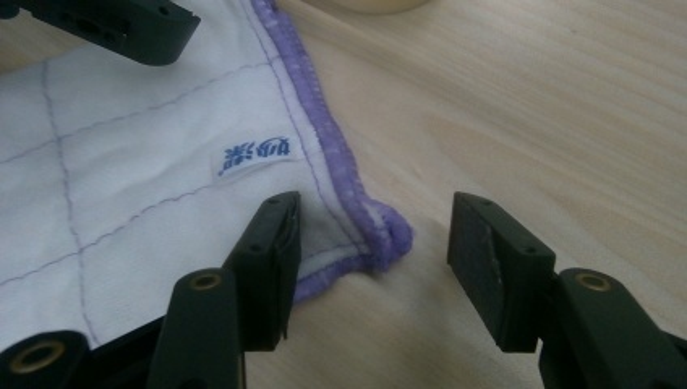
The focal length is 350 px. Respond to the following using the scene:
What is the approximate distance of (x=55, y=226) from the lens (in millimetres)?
124

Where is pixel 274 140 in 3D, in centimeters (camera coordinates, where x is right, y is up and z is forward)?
(-2.3, 1.8, 12.0)

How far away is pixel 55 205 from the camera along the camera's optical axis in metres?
0.126

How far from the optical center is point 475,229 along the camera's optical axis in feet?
0.268

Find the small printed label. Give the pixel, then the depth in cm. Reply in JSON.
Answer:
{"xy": [255, 153], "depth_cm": 11.9}

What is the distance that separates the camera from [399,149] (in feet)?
0.421

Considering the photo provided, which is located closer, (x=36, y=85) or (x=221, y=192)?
(x=221, y=192)

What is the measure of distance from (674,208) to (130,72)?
0.669ft

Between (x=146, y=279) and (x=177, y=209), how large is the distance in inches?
1.13

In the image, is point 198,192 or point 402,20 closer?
point 198,192

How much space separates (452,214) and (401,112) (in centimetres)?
5.3

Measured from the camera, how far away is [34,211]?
0.126 m

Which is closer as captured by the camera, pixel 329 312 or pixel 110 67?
pixel 329 312

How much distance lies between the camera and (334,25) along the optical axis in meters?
0.146

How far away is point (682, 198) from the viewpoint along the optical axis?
0.117m

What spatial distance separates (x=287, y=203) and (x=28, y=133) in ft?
0.400

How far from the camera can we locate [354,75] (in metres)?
0.139

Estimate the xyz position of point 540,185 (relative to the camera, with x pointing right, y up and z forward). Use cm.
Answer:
(6.8, 0.3, 12.1)
